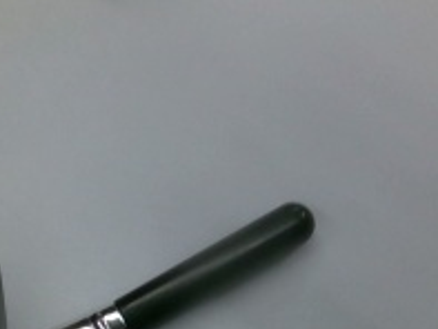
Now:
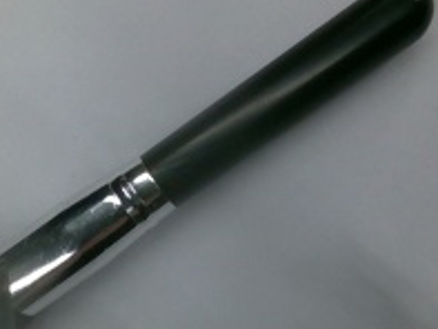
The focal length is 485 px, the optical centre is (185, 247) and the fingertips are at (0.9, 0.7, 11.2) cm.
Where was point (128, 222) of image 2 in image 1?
out of view
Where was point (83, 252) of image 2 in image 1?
out of view
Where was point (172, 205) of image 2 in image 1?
out of view
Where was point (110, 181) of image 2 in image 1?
[89, 315]
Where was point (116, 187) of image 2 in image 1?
[93, 320]
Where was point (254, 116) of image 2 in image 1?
[198, 278]
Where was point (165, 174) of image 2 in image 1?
[131, 313]
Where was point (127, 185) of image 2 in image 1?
[102, 320]
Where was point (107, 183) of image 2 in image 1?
[87, 317]
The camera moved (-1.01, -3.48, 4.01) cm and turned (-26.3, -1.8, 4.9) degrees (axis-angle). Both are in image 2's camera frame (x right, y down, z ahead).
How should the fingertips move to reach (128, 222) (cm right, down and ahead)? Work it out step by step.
In image 1: out of view, so can't triangulate
Depth ~ 12.6 cm
Right of the camera = (x - centre x) * depth / focal length = (128 - 185) * 12.6 / 485 = -1.5 cm
Down from the camera = (y - centre y) * depth / focal length = (222 - 247) * 12.6 / 485 = -0.6 cm
Offset = (right, down, depth) - fingertips = (-1.5, -0.6, 12.6) - (0.9, 0.7, 11.2) = (-2.4, -1.3, 1.4) cm
Between the fingers? no
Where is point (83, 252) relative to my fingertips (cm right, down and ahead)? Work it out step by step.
In image 1: out of view, so can't triangulate
Depth ~ 12.7 cm
Right of the camera = (x - centre x) * depth / focal length = (83 - 185) * 12.7 / 485 = -2.7 cm
Down from the camera = (y - centre y) * depth / focal length = (252 - 247) * 12.7 / 485 = 0.1 cm
Offset = (right, down, depth) - fingertips = (-2.7, 0.1, 12.7) - (0.9, 0.7, 11.2) = (-3.6, -0.6, 1.5) cm
Between the fingers? no
